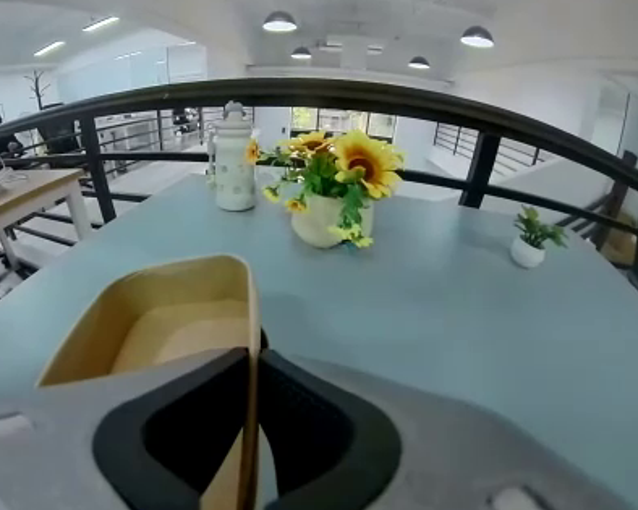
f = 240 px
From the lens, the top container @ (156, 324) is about 5.9 in away.
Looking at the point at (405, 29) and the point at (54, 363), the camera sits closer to the point at (54, 363).
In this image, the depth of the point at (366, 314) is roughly 10.8 in.
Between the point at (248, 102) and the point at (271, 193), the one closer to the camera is the point at (271, 193).
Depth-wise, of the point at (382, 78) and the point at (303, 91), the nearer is the point at (303, 91).
